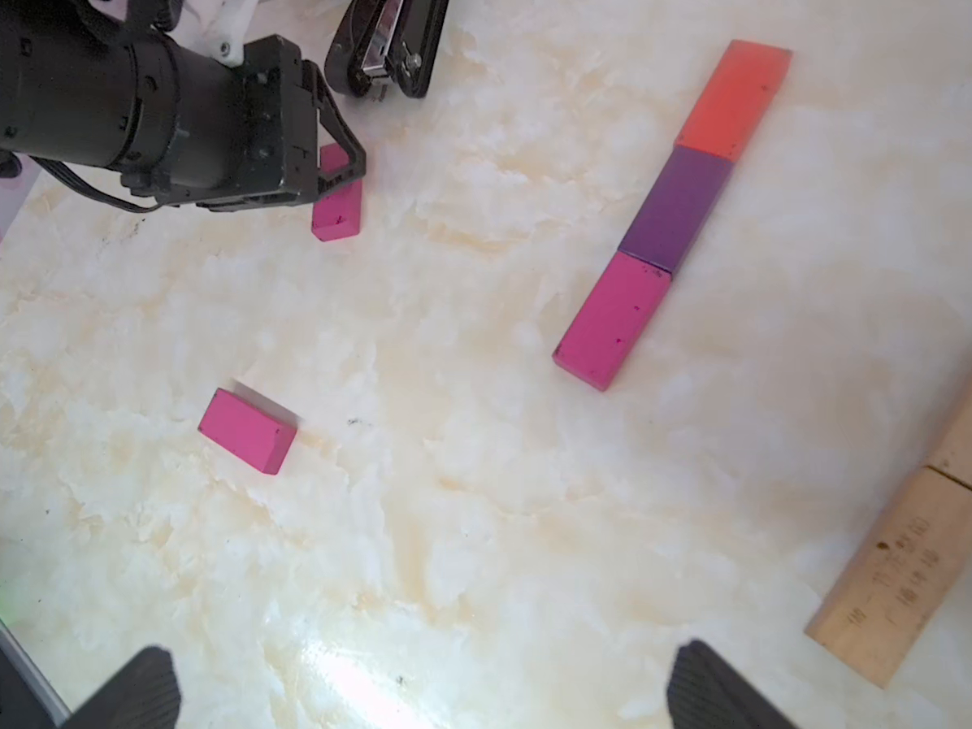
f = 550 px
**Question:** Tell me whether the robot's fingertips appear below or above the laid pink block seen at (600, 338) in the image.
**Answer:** below

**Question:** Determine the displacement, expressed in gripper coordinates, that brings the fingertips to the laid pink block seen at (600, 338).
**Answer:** 3.5 inches to the right, 0.8 inches down and 7.2 inches forward

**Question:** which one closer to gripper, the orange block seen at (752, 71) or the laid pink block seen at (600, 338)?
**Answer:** laid pink block

